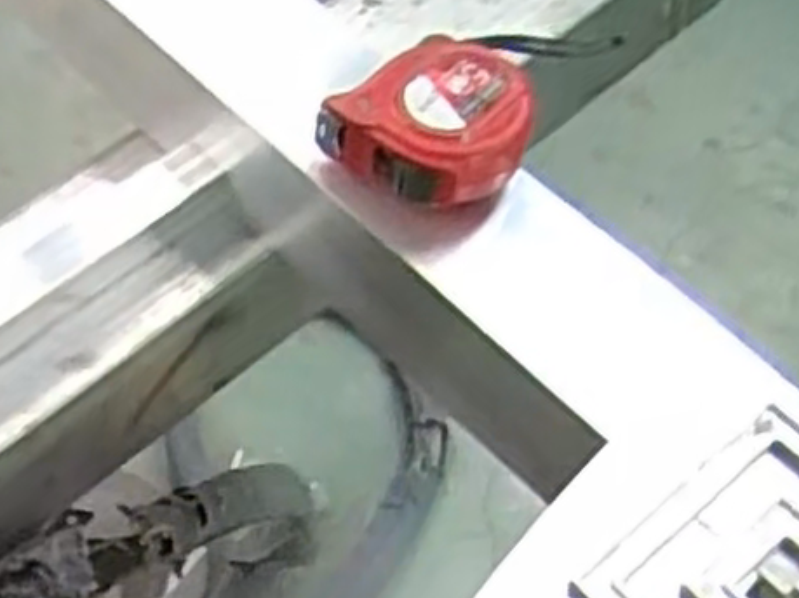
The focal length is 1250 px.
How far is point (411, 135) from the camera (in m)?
0.486
